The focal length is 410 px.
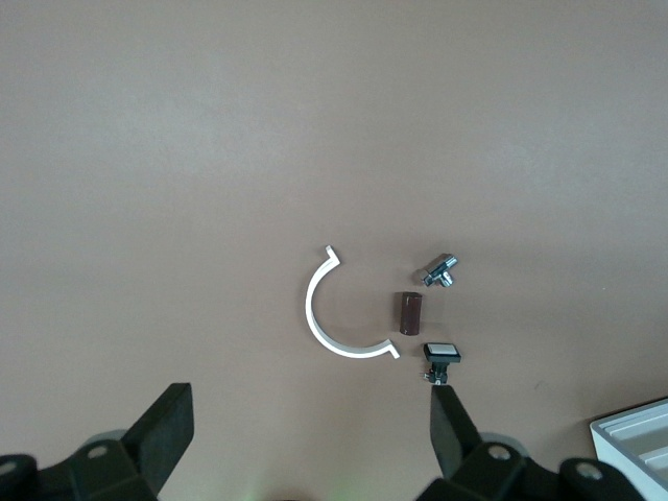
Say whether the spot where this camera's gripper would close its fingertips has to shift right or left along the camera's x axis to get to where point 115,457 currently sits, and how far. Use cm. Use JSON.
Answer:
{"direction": "left", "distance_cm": 4.6}

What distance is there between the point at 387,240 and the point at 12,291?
1.865ft

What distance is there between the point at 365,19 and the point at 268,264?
0.37m

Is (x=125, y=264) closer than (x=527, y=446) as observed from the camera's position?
Yes

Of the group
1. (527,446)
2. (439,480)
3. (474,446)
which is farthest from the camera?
(527,446)

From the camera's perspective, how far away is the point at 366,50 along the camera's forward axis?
0.56m

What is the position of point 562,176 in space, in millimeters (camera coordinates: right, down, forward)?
(334, -116, 597)

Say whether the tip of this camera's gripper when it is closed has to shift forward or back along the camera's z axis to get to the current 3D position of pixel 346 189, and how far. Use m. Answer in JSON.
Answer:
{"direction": "forward", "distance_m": 0.426}

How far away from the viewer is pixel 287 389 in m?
0.64

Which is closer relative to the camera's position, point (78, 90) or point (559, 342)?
point (78, 90)

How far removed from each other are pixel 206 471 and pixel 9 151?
0.57m

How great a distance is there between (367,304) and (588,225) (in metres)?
0.36

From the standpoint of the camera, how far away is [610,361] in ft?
2.15

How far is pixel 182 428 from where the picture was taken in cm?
14.3

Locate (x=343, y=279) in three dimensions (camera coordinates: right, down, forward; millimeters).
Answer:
(10, 37, 614)

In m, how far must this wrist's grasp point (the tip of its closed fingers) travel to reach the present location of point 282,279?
0.45

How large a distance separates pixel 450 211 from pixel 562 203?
17.0 cm

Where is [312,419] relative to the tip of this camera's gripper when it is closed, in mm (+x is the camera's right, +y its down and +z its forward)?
(-30, 204, 490)

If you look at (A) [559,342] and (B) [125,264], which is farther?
(A) [559,342]

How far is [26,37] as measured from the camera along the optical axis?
1.771ft

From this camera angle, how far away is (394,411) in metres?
0.66

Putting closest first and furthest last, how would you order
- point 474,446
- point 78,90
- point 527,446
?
point 474,446 < point 78,90 < point 527,446

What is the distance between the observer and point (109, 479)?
9.3 centimetres

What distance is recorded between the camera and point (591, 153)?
1.943 feet

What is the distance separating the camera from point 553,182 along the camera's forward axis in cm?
59.8

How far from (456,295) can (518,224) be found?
0.463 feet

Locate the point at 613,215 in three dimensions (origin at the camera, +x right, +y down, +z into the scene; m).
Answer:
(0.420, -0.060, 0.611)
